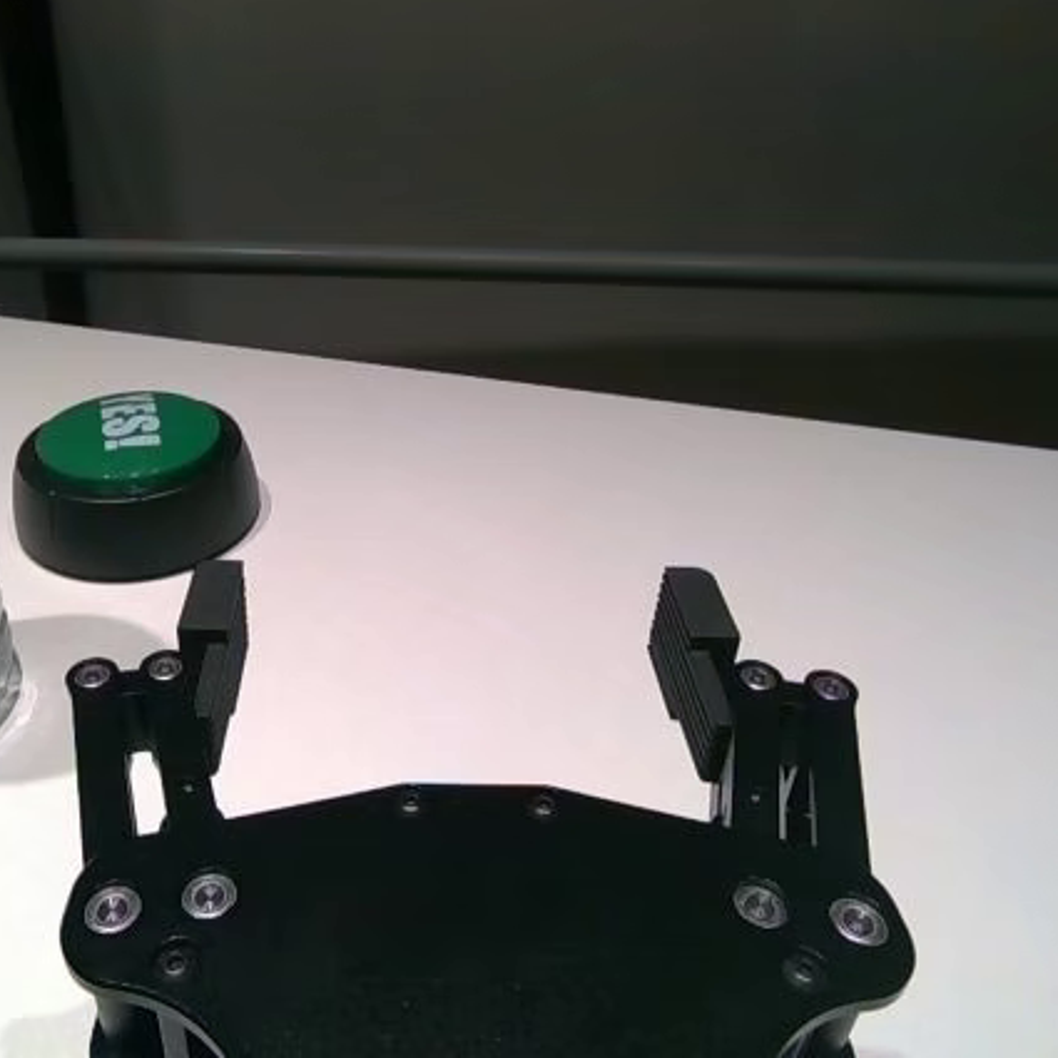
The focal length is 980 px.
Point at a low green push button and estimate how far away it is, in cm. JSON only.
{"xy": [135, 479], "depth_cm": 32.1}
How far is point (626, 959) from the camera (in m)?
0.10
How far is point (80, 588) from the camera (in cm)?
33.1
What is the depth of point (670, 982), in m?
0.09
